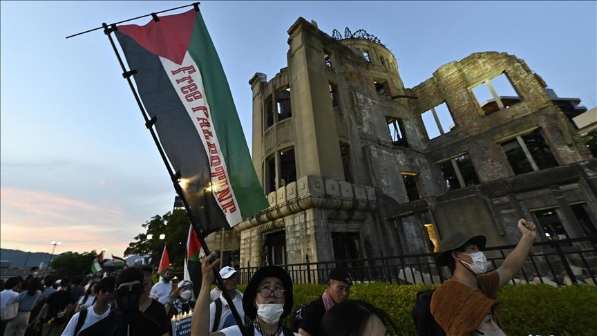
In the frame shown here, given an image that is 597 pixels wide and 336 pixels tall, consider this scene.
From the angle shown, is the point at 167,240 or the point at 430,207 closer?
the point at 430,207

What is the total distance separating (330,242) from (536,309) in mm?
7531

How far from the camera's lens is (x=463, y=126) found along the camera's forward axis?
17.3 meters

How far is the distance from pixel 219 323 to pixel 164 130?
2.55 meters

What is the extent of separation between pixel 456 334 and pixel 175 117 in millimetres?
3514

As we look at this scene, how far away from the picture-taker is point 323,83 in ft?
48.1

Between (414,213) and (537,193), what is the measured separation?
20.2 feet

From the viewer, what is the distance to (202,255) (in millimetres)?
2068

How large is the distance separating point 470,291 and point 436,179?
1808 centimetres

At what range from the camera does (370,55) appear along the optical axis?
23422 millimetres

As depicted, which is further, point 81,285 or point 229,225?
point 81,285

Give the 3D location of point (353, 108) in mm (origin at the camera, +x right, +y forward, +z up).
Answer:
(3849, 16188, 4140)

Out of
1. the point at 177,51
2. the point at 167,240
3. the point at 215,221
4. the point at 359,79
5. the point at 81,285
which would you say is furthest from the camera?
the point at 167,240

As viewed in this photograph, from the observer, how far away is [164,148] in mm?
2713

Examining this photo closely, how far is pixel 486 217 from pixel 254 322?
10766 millimetres

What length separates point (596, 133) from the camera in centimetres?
1966

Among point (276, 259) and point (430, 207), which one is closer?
point (430, 207)

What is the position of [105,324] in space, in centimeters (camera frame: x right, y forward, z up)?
(-186, 222, -150)

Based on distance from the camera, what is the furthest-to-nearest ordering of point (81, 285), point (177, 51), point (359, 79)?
point (359, 79), point (81, 285), point (177, 51)

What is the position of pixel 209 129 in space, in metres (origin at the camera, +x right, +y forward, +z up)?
(-1.23, 3.18, 0.53)

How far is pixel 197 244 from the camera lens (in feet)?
19.7

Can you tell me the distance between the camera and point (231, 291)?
12.2 feet

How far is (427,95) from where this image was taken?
2003cm
